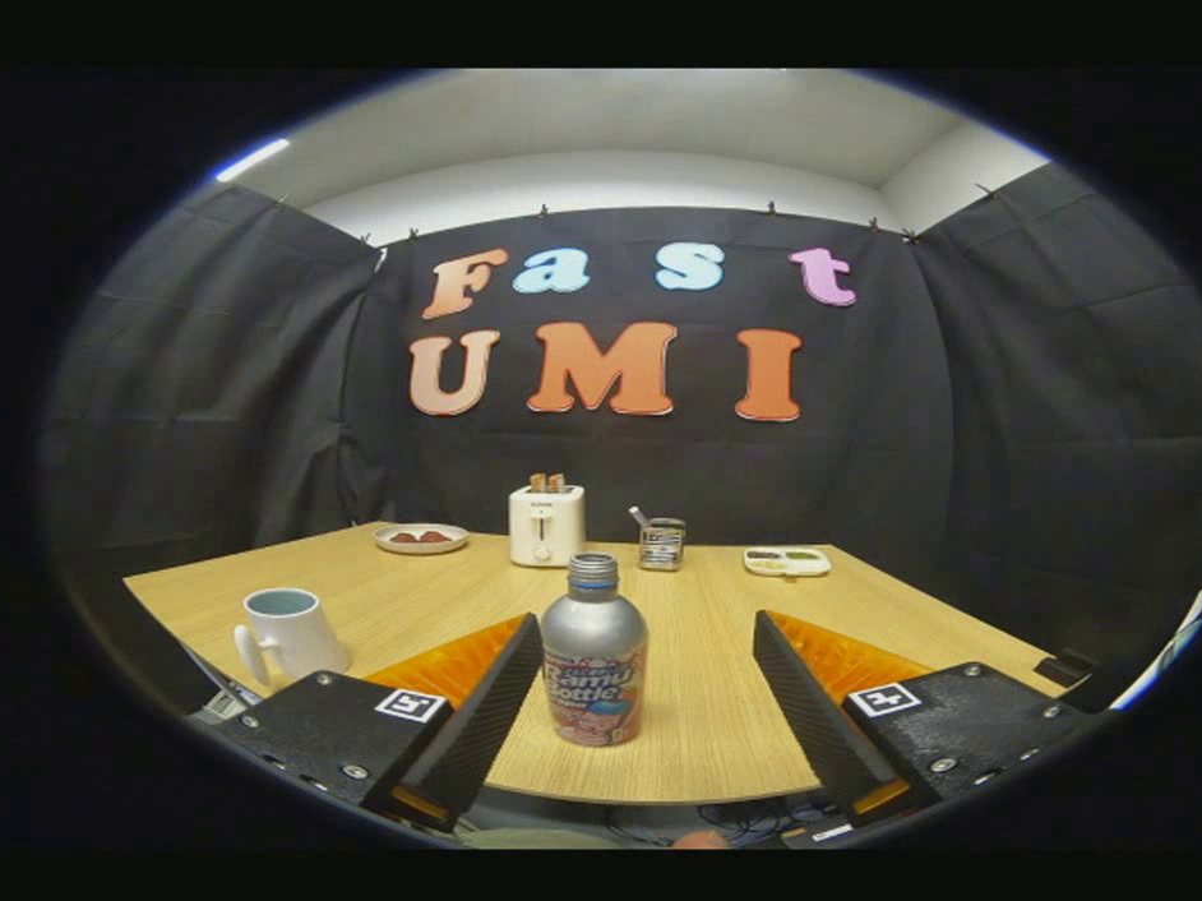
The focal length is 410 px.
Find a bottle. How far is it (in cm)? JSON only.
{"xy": [597, 636], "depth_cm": 22.9}
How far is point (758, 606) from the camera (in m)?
0.57
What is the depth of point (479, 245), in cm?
101.4
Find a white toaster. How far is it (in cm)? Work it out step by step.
Location: (546, 514)
Endpoints: (509, 526), (583, 526)
Apparent size = 583 - 509 = 74 px
Real size ≈ 14.2 cm
Depth = focal length · real size / apparent size = 410 · 14.2 / 74 = 78.7 cm
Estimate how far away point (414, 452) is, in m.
1.03
